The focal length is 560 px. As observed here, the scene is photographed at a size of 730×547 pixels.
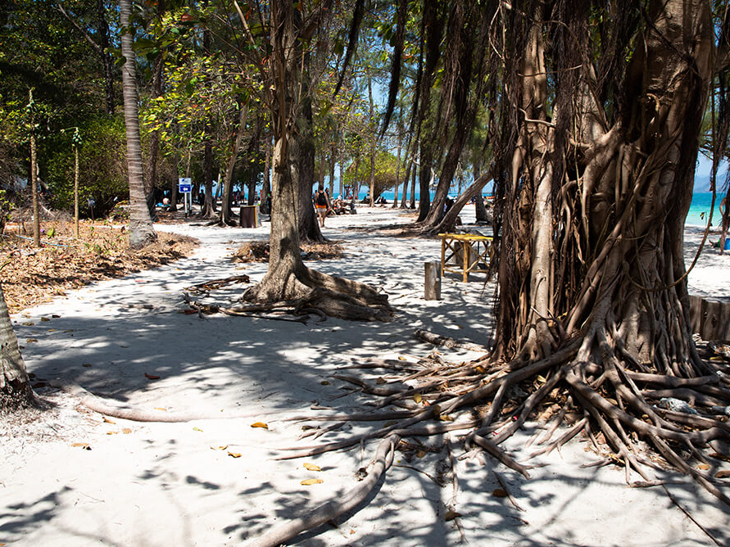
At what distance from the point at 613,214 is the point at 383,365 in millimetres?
2479

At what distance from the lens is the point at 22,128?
1749 cm

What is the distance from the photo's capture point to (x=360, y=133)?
22.5m

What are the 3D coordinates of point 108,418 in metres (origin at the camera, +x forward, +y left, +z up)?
(4.09, 1.87, -1.05)

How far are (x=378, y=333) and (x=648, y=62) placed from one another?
164 inches

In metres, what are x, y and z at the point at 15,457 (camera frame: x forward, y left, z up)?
(3.33, 2.08, -1.09)

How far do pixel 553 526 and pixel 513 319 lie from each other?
202 centimetres

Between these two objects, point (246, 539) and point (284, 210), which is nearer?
point (246, 539)

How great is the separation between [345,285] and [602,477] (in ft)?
18.0

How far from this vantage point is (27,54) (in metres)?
21.5

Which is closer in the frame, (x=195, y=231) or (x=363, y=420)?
(x=363, y=420)

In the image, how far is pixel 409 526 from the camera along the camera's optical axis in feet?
9.76

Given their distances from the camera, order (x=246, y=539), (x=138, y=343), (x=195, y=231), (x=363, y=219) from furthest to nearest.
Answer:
(x=363, y=219) → (x=195, y=231) → (x=138, y=343) → (x=246, y=539)

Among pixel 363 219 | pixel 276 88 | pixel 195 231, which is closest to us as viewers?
pixel 276 88

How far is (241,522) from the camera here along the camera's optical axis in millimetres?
2920

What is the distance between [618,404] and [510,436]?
78 centimetres

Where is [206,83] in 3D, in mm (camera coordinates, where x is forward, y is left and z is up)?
(14372, 4042, 4867)

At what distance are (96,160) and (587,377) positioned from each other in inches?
823

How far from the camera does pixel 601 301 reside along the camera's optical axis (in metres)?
4.33

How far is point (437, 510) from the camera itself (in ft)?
10.3

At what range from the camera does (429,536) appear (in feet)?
9.48

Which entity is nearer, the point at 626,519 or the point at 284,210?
the point at 626,519

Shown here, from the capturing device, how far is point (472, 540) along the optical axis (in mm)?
2878
